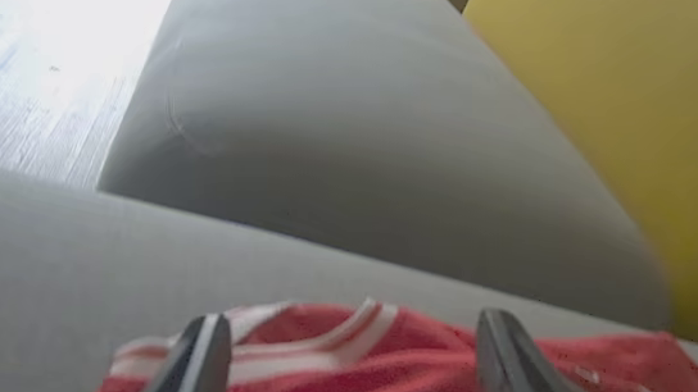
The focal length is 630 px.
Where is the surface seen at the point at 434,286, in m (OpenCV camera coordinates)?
(0.051, 0.055, 0.378)

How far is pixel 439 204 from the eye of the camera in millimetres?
565

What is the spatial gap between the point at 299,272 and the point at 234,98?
26.0cm

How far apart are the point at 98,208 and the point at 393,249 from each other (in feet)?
0.920

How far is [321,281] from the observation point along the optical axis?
0.336 metres

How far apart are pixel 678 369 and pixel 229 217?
1.082 feet

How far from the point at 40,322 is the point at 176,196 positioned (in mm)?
264

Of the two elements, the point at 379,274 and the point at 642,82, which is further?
the point at 642,82

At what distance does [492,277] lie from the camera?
1.891 feet

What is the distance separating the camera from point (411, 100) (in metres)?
0.701

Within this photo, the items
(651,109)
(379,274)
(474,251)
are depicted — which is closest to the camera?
(379,274)

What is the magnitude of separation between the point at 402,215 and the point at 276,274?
0.781 ft

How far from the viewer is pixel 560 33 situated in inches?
42.08

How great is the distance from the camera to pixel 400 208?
54.9 cm

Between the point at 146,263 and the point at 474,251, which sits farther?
the point at 474,251

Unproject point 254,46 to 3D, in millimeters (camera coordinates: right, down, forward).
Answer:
(-97, -152, 651)

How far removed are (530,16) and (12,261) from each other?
109.4 cm

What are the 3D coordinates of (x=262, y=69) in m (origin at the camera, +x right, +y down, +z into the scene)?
(-0.083, -0.120, 0.606)

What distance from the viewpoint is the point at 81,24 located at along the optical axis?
1.435 meters

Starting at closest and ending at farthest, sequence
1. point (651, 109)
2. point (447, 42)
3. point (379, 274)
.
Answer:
point (379, 274)
point (651, 109)
point (447, 42)

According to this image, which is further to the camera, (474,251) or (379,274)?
(474,251)

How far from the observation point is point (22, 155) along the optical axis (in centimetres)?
96.6

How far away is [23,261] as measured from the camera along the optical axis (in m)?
0.265
